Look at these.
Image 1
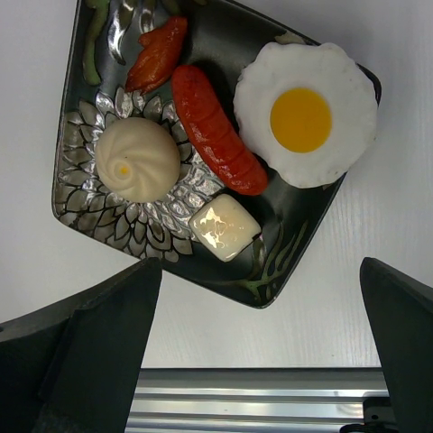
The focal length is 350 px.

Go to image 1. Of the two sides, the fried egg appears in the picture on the right.
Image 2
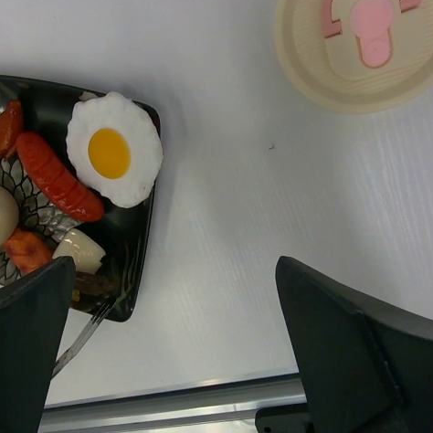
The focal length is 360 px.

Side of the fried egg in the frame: left.
